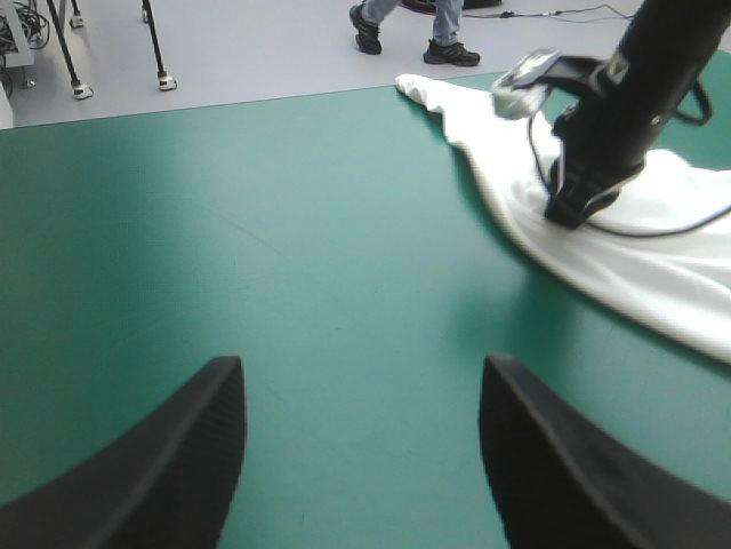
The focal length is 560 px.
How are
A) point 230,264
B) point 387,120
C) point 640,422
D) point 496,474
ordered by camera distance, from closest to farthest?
point 496,474
point 640,422
point 230,264
point 387,120

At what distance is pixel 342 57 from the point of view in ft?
10.061

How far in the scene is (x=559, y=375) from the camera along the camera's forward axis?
397mm

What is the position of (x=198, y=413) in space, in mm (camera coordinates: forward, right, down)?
(91, -26, 27)

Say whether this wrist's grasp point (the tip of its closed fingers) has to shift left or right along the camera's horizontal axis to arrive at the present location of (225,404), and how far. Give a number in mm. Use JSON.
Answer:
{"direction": "left", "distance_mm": 26}

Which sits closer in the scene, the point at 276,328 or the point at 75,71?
the point at 276,328

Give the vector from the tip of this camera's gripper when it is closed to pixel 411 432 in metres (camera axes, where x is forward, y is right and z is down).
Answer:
(0.238, 0.031, 0.086)

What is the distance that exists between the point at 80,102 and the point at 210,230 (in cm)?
249.7

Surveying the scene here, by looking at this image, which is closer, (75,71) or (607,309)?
(607,309)

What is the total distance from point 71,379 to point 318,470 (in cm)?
18.1

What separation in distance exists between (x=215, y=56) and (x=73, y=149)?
8.675 feet

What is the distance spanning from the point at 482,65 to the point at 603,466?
10.085 ft

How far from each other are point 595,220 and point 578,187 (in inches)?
3.14

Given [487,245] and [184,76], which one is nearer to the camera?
[487,245]

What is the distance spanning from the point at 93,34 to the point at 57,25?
1.575 ft

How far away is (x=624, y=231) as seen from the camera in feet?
1.706

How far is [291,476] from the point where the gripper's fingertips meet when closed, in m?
0.242

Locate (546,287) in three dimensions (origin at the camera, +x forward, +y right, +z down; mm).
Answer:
(467, 154, 34)

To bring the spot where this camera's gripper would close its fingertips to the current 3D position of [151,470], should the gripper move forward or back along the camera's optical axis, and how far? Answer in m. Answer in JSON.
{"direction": "back", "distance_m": 0.045}

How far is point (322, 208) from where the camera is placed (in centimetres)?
54.4

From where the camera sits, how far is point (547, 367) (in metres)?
0.403

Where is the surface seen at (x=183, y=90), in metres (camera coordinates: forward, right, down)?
(2.727, -0.849, -0.747)

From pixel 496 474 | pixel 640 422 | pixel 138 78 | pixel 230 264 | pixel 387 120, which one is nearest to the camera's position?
pixel 496 474

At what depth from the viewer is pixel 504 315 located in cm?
44.2

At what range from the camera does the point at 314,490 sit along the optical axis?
328 mm

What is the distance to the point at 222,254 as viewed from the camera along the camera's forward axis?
487 mm

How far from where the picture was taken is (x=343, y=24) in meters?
3.446
